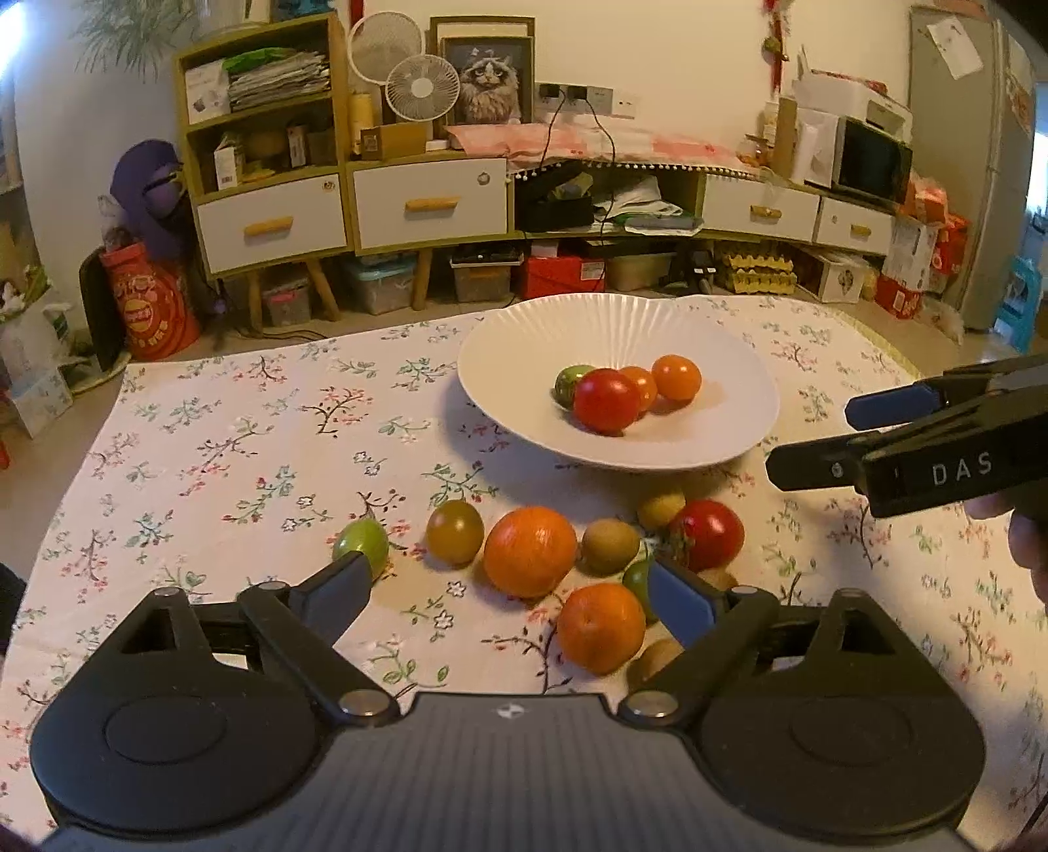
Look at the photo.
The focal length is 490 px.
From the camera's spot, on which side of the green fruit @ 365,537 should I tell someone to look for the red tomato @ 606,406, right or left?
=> right
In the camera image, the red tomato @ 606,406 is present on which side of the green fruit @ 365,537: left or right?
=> right
